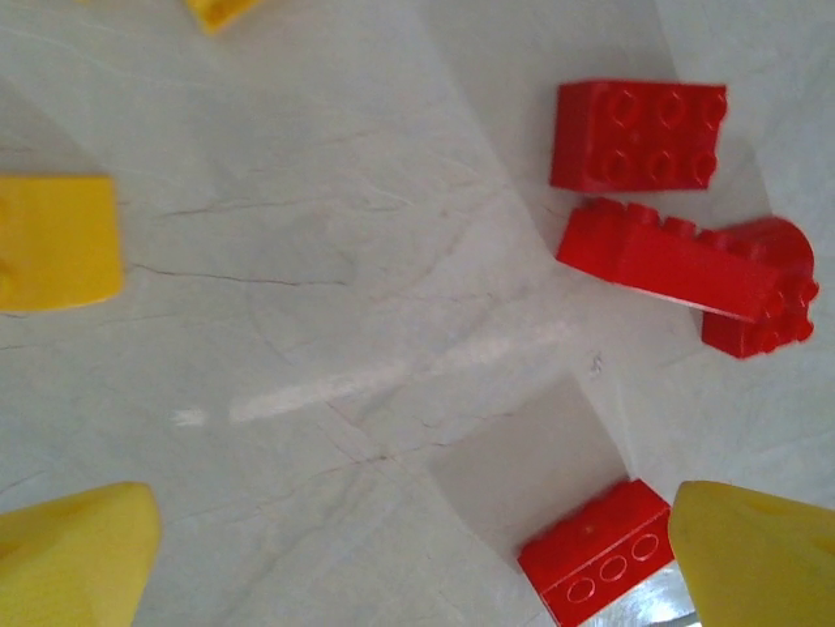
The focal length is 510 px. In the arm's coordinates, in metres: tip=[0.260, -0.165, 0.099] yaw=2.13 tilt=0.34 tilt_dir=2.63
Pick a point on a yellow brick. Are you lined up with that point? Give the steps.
Yellow brick: pixel (54, 241)
Where the gripper would land: (338, 353)
Error right in the picture ≈ -0.070 m
Error up in the picture ≈ 0.044 m
Picture right, in the arm's axes = (cos(yaw), sin(yaw)) = (cos(2.13), sin(2.13)) = (-0.531, 0.848)
Picture up, in the arm's axes = (-sin(yaw), cos(yaw)) = (-0.848, -0.531)
Move = error right × picture right + error up × picture up = -0.070 × (-0.531, 0.848) + 0.044 × (-0.848, -0.531) = (0.000, -0.083) m
New position = tip + move = (0.260, -0.165) + (0.000, -0.083) = (0.260, -0.248) m
Length of the move = √(0.000² + (-0.083)²) = 0.083 m
Lined up (within 0.02 m)? 0.083 ≥ 0.02, so no
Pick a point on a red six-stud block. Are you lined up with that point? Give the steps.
Red six-stud block: pixel (636, 135)
Where the gripper would land: (338, 353)
Error right in the picture ≈ 0.087 m
Error up in the picture ≈ 0.068 m
Picture right, in the arm's axes = (cos(yaw), sin(yaw)) = (cos(2.13), sin(2.13)) = (-0.531, 0.848)
Picture up, in the arm's axes = (-sin(yaw), cos(yaw)) = (-0.848, -0.531)
Move = error right × picture right + error up × picture up = 0.087 × (-0.531, 0.848) + 0.068 × (-0.848, -0.531) = (-0.104, 0.038) m
New position = tip + move = (0.260, -0.165) + (-0.104, 0.038) = (0.156, -0.127) m
Length of the move = √((-0.104)² + 0.038²) = 0.111 m
Lined up (within 0.02 m)? 0.111 ≥ 0.02, so no
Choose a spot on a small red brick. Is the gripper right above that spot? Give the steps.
Small red brick: pixel (596, 553)
Where the gripper would land: (338, 353)
Error right in the picture ≈ 0.095 m
Error up in the picture ≈ -0.088 m
Picture right, in the arm's axes = (cos(yaw), sin(yaw)) = (cos(2.13), sin(2.13)) = (-0.531, 0.848)
Picture up, in the arm's axes = (-sin(yaw), cos(yaw)) = (-0.848, -0.531)
Move = error right × picture right + error up × picture up = 0.095 × (-0.531, 0.848) + (-0.088) × (-0.848, -0.531) = (0.024, 0.127) m
New position = tip + move = (0.260, -0.165) + (0.024, 0.127) = (0.284, -0.038) m
Length of the move = √(0.024² + 0.127²) = 0.129 m
Lined up (within 0.02 m)? 0.129 ≥ 0.02, so no
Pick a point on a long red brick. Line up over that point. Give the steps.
Long red brick: pixel (658, 255)
Where the gripper would land: (338, 353)
Error right in the picture ≈ 0.092 m
Error up in the picture ≈ 0.033 m
Picture right, in the arm's axes = (cos(yaw), sin(yaw)) = (cos(2.13), sin(2.13)) = (-0.531, 0.848)
Picture up, in the arm's axes = (-sin(yaw), cos(yaw)) = (-0.848, -0.531)
Move = error right × picture right + error up × picture up = 0.092 × (-0.531, 0.848) + 0.033 × (-0.848, -0.531) = (-0.077, 0.060) m
New position = tip + move = (0.260, -0.165) + (-0.077, 0.060) = (0.183, -0.105) m
Length of the move = √((-0.077)² + 0.060²) = 0.098 m
Already lined up (within 0.02 m)? 0.098 ≥ 0.02, so no
